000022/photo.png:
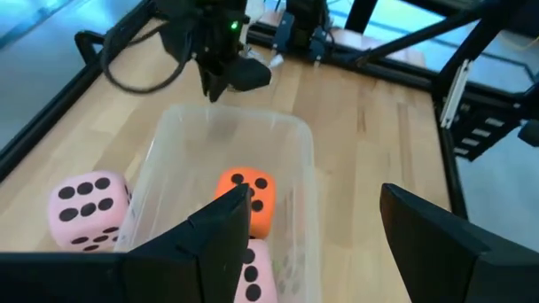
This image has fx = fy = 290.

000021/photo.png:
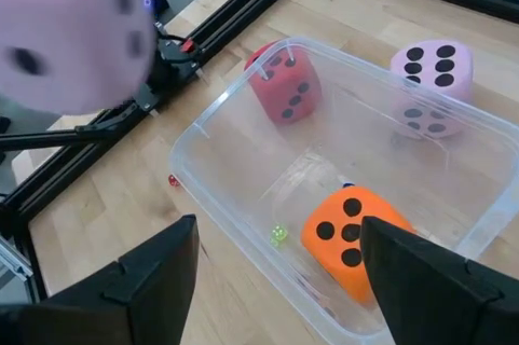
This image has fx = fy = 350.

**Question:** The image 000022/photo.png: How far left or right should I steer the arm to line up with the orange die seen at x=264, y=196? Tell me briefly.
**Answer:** Looks like 3.9 cm to the left.

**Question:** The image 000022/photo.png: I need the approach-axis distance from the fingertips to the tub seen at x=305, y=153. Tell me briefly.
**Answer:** Looks like 23.4 cm.

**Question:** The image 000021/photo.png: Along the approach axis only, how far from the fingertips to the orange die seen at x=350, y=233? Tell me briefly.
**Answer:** Estimated 17.3 cm.

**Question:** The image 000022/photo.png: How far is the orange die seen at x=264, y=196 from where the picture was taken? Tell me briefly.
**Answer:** About 37.3 cm.

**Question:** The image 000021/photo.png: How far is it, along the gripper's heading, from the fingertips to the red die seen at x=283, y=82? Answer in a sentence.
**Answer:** That'd be 32.4 cm.

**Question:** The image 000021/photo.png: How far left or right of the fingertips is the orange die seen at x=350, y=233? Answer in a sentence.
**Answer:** That's 7.5 cm to the right.

